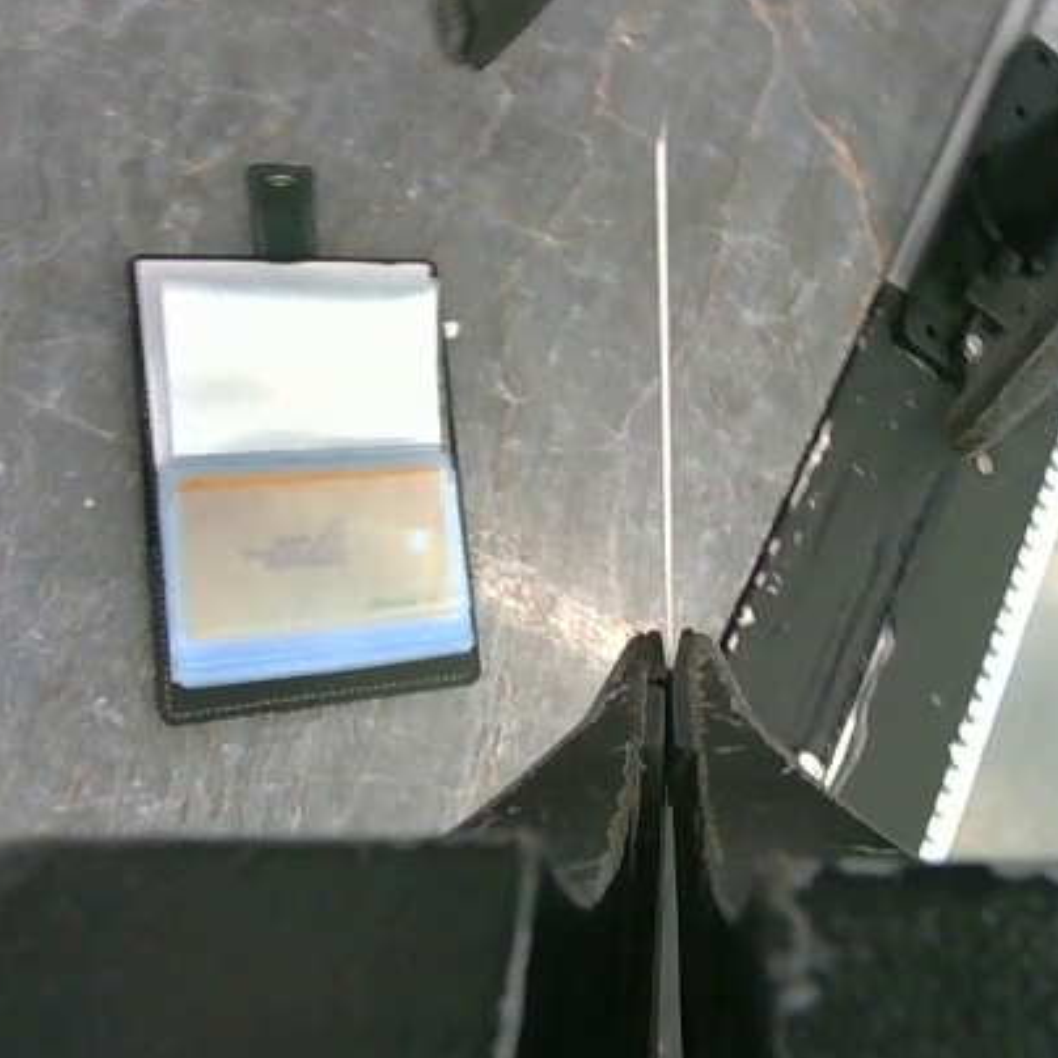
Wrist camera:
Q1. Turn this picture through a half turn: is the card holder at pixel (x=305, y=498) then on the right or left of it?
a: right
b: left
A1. a

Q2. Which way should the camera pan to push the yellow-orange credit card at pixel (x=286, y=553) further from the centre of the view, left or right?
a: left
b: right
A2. b

